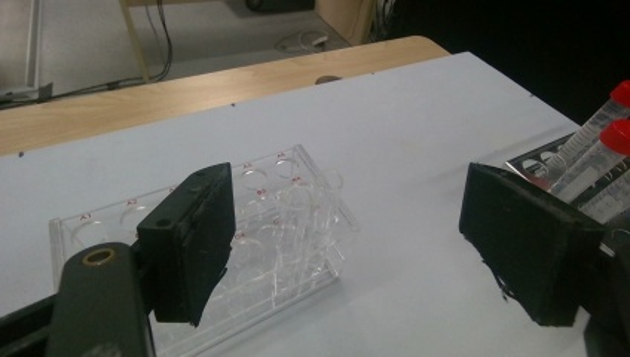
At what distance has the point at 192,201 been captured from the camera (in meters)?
0.073

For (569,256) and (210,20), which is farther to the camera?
(210,20)

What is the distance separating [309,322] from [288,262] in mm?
72

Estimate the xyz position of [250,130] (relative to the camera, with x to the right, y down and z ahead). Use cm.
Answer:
(-6.8, -5.2, 34.4)

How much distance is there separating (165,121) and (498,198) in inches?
13.10

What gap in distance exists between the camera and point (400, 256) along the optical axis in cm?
26.6

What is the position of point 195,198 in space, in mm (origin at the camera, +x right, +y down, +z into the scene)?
(-28, 5, 75)

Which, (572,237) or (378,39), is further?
(378,39)

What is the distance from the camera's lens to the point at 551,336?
0.776 feet

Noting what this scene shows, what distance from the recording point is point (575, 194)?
22.3 centimetres

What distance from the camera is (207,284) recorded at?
0.251 ft

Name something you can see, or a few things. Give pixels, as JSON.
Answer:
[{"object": "clear rack", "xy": [274, 216]}]

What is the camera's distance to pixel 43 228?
0.810 feet

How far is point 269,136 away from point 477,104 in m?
0.281

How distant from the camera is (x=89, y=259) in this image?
0.062 metres

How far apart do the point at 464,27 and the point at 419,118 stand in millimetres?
888

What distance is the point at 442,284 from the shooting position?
253mm

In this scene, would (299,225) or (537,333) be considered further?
(537,333)
